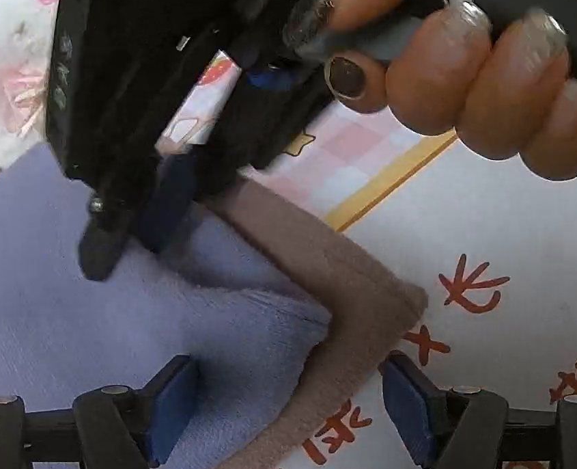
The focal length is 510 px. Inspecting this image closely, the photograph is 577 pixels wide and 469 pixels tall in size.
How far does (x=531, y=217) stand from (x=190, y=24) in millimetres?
153

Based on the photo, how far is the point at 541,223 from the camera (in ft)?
0.63

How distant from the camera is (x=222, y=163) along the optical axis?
0.18m

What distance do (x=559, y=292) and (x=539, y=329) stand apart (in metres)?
0.02

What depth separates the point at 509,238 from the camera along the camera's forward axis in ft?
0.63

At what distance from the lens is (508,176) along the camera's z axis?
0.21 m

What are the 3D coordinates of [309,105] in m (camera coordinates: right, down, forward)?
(0.007, -0.043, 0.165)

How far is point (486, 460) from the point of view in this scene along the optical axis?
2.83 inches

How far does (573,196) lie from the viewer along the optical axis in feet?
0.64

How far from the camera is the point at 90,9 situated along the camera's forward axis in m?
0.10

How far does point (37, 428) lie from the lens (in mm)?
85

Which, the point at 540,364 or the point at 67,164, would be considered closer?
the point at 67,164

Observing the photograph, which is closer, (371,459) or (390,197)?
(371,459)

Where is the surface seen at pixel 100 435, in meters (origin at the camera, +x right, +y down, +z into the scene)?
(-0.033, 0.035, 0.080)

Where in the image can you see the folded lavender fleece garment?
(33, 312)

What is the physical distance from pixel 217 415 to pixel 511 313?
108 mm

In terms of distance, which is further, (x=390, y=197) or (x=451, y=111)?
(x=390, y=197)

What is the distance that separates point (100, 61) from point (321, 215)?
142mm
